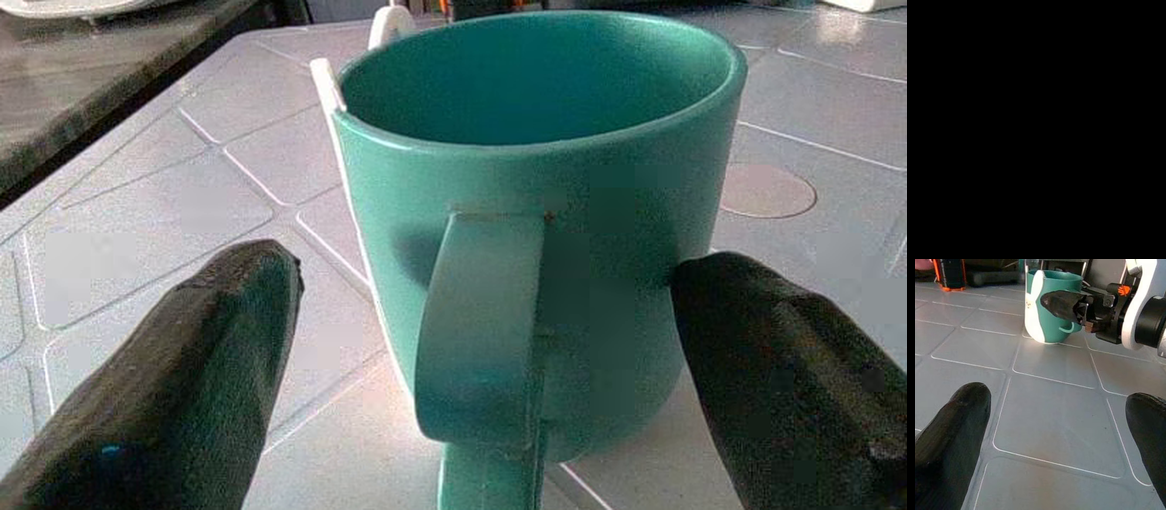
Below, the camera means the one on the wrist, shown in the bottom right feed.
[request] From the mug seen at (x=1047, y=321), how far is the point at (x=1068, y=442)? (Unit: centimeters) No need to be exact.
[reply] I get 18 cm.
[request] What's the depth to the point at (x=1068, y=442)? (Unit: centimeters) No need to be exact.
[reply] 17 cm from the camera.
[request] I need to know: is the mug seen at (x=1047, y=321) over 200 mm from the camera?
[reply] yep
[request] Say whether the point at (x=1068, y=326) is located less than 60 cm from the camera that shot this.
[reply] yep
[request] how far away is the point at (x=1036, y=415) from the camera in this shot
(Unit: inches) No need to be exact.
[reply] Close to 8 in.
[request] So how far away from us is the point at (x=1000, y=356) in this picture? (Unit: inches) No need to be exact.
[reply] About 11 in.
